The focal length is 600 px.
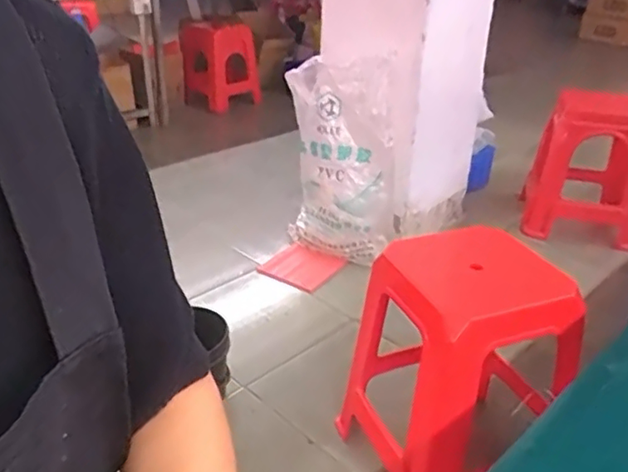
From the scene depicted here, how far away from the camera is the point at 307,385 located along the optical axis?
1464 millimetres

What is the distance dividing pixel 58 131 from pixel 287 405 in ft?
4.229

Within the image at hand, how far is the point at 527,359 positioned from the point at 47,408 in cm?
144.9

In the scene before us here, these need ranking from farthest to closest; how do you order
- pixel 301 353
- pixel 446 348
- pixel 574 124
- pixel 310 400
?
pixel 574 124 → pixel 301 353 → pixel 310 400 → pixel 446 348

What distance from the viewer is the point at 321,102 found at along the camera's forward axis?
69.89 inches

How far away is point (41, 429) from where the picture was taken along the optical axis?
22.0 centimetres

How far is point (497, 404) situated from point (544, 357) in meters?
0.166

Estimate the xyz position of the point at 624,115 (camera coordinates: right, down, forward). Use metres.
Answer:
(0.982, -0.382, 1.899)

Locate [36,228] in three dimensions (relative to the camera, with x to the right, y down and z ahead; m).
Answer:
(-0.102, -0.003, 0.220)

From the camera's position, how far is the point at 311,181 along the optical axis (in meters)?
1.900

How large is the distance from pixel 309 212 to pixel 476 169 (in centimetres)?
89.8

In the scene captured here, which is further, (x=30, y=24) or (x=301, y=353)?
(x=301, y=353)

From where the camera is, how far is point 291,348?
163.1 cm

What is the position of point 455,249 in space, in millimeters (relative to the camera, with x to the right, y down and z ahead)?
(252, 24, 1067)

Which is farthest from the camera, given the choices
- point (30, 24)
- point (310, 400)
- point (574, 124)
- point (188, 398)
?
point (574, 124)

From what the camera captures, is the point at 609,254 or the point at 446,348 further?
the point at 609,254

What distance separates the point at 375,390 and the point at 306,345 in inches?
14.25

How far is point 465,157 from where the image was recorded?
6.655 ft

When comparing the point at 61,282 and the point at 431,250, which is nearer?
the point at 61,282

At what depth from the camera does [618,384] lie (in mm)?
432

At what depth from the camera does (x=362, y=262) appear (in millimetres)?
1901

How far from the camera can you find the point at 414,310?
99.0cm

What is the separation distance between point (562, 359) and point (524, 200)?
1.546m
